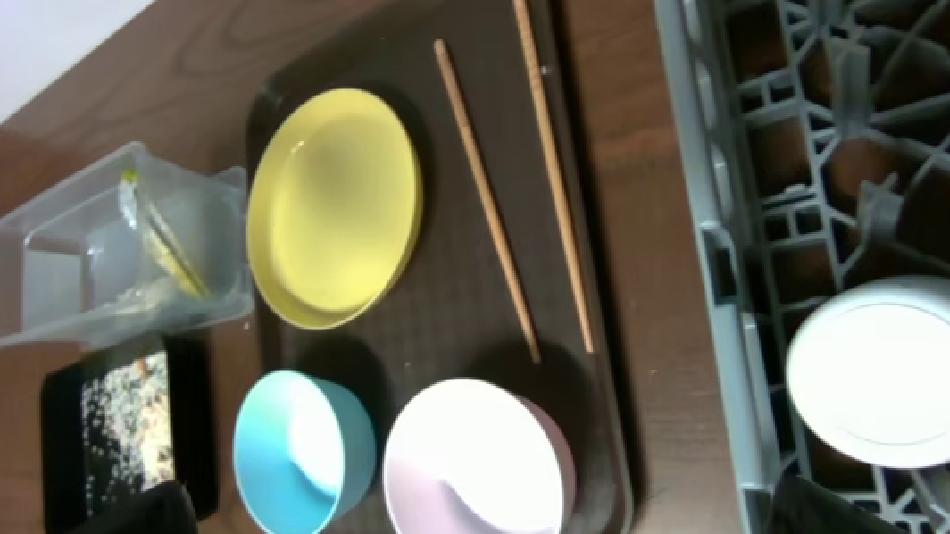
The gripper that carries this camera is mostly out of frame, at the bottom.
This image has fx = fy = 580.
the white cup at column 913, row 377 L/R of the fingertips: right
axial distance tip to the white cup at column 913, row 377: 7.8 cm
